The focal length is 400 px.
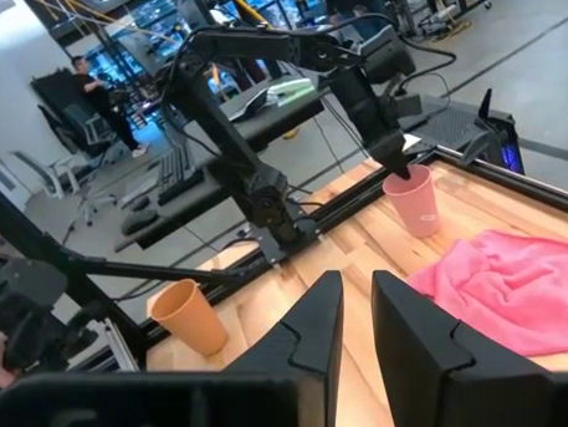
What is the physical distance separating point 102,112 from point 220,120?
5.302m

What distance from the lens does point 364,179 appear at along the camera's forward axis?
0.899 metres

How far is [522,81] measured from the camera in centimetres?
287.5

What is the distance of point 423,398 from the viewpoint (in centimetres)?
6.7

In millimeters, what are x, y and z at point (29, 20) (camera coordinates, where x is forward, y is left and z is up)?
(5273, 3100, 2364)

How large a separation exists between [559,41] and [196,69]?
360.9 cm

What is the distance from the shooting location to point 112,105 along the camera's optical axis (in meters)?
5.328

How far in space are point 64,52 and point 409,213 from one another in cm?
604.2

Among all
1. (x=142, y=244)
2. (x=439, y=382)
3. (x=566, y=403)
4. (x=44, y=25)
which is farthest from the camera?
(x=44, y=25)

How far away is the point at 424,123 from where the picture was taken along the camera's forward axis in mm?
1433

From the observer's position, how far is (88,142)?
5475 mm

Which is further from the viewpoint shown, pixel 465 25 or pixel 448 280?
pixel 465 25

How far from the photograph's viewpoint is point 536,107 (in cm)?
251.2

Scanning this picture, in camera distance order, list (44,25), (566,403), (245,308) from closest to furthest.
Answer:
(566,403) < (245,308) < (44,25)

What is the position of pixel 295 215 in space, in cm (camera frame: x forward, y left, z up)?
(83.6, -2.6, -0.5)

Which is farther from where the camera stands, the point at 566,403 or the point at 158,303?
the point at 158,303

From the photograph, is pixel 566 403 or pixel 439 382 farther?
pixel 439 382

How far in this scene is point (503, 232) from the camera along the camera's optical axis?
0.603 m

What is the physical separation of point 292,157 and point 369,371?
10.601 feet

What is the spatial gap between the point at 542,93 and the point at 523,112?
0.798 ft

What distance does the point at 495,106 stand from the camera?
2.775 metres

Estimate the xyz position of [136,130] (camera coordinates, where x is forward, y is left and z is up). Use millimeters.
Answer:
(5441, 1894, 1078)

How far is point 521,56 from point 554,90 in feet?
2.614
